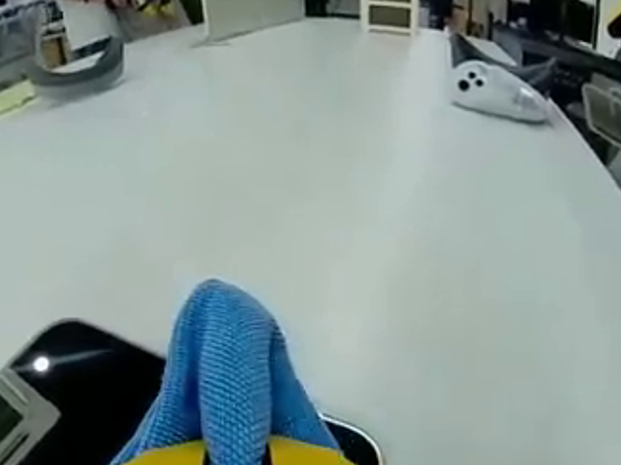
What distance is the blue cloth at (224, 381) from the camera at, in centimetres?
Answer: About 10 cm
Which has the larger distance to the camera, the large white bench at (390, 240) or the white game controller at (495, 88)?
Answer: The white game controller
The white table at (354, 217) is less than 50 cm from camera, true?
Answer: Yes
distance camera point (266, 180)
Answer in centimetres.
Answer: About 29 cm
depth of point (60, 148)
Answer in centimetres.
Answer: About 36 cm
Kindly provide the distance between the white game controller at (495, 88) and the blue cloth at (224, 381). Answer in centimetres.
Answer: About 49 cm
